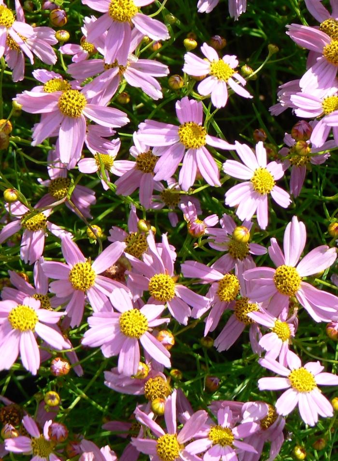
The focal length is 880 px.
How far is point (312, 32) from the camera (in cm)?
25.6
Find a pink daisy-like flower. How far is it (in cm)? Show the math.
Location: (183, 145)
Edges: (169, 123), (211, 185)
Size in pixels = √((211 - 169)² + (185 - 123)²) = 75 px
Real size ≈ 2.1 cm
Depth = focal length × real size / size in pixels = 880 × 2.1 / 75 = 24.6 cm
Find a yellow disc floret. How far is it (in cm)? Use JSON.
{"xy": [23, 318], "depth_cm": 24.5}
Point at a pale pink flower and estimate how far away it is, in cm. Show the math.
Location: (255, 185)
Edges: (245, 144), (262, 228)
Size in pixels = √((262 - 245)² + (228 - 144)²) = 86 px
Real size ≈ 2.4 cm
Depth = focal length × real size / size in pixels = 880 × 2.4 / 86 = 24.6 cm
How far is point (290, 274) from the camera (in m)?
0.247
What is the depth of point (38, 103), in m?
0.242
